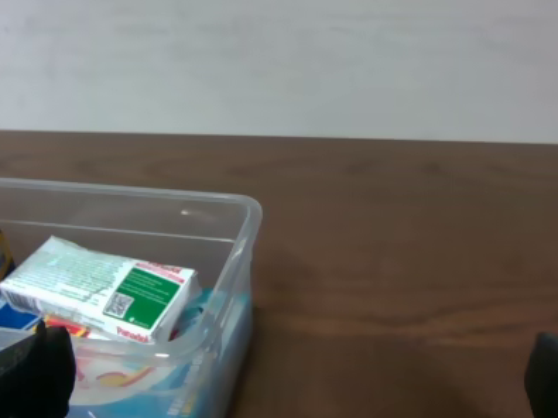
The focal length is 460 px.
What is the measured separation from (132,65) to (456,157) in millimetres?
428

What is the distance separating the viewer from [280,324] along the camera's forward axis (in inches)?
13.01

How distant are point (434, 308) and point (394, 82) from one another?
32.1 centimetres

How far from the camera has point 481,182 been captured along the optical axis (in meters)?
0.49

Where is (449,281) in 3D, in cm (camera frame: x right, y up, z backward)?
(13.7, -5.8, -36.1)

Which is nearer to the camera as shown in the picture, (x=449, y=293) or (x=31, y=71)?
(x=449, y=293)

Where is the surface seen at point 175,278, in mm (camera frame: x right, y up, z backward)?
(-62, -43, -284)

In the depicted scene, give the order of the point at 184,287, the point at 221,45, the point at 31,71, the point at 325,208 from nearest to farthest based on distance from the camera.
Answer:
the point at 184,287 → the point at 325,208 → the point at 221,45 → the point at 31,71

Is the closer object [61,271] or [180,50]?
[61,271]

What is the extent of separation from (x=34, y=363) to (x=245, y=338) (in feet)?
0.73

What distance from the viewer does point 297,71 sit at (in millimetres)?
568

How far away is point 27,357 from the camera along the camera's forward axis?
3.24 inches

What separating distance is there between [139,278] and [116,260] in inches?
0.94

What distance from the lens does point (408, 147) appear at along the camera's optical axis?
57.6 cm

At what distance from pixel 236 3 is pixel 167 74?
13.0 cm

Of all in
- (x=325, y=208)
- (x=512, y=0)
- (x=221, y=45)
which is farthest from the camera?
(x=221, y=45)

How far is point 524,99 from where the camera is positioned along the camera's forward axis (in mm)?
547

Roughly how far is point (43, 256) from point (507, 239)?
37.3cm

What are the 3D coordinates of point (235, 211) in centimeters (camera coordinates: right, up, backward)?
(-2.8, -0.1, -29.5)

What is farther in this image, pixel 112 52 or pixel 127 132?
pixel 127 132

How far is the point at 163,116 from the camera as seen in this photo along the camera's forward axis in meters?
0.63

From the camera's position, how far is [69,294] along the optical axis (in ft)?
0.92

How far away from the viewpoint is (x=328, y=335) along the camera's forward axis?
1.048 feet
